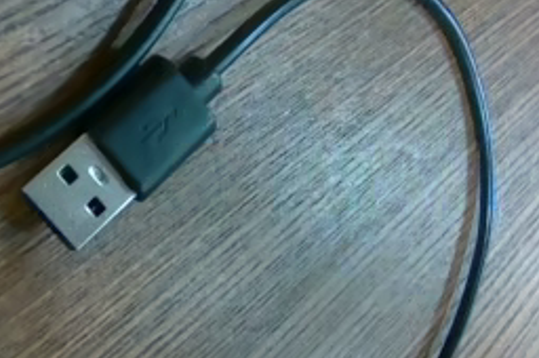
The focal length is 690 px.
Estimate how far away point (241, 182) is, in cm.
12.5
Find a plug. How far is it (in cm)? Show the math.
Position in the image: (156, 123)
Edges: (51, 225), (192, 83)
Span in the image = sqrt((192 - 51)**2 + (225 - 83)**2) = 200 px
Real span ~ 3.0 cm
Depth = focal length * real span / span in the image = 690 * 3.0 / 200 = 10.3 cm
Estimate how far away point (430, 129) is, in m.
0.16
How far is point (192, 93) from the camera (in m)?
0.10
